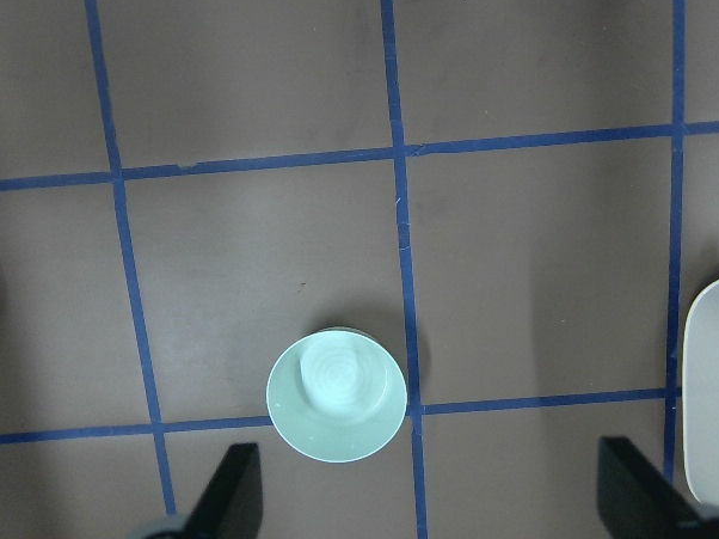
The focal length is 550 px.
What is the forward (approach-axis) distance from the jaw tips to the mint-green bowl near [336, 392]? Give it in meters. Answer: 0.339 meters.
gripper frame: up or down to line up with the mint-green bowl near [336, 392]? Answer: Down.
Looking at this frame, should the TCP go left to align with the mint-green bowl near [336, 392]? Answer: Yes.
